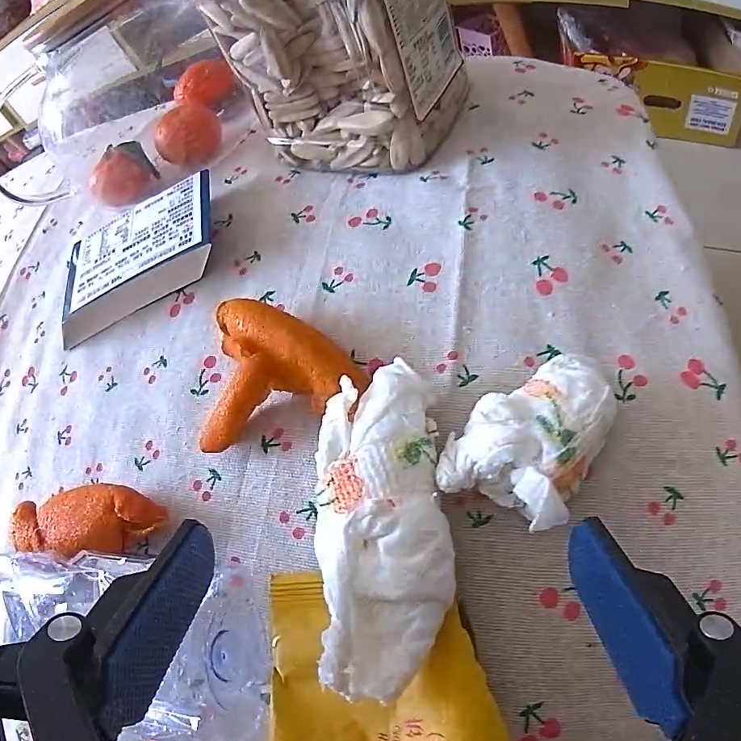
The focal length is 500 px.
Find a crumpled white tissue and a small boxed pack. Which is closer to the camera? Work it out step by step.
Crumpled white tissue: at (382, 537), depth ~ 11.9 cm
Small boxed pack: at (136, 263), depth ~ 20.3 cm
Comparison: 11.9 < 20.3
Closer: crumpled white tissue
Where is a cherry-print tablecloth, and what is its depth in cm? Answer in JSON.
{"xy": [555, 207], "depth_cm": 18.7}
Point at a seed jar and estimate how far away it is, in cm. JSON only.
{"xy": [345, 29], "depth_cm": 15.1}
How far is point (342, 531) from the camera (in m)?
0.123
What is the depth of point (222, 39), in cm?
16.1
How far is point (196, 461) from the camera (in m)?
0.177
